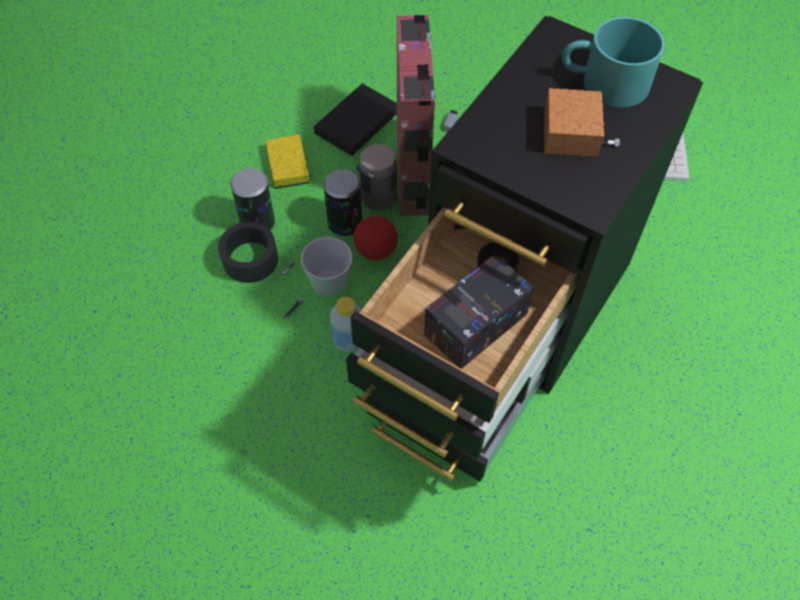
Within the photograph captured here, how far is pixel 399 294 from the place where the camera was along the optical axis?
1227 mm

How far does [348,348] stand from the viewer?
1.483 metres

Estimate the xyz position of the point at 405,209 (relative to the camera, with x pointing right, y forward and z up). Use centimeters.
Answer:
(1.0, 163.1, 17.0)

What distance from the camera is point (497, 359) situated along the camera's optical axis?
1.173 meters

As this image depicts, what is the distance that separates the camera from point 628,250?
144.2 cm

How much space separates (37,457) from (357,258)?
0.635m

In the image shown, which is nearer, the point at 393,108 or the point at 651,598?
the point at 651,598

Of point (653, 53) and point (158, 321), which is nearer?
point (653, 53)

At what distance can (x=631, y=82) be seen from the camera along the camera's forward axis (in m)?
1.144

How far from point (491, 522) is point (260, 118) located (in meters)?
0.942

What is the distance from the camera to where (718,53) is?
1.883 meters

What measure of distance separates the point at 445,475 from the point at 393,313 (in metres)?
0.283

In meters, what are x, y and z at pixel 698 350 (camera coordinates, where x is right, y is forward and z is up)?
(0.515, 1.497, -0.087)

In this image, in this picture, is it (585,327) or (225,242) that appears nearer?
(585,327)

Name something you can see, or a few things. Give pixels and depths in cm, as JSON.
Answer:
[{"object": "box", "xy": [477, 311], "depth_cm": 112.9}, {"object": "bottle", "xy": [343, 324], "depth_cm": 142.4}]

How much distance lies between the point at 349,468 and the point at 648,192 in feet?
2.054

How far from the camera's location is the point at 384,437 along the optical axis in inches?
53.26

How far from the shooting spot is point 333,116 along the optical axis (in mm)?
1751
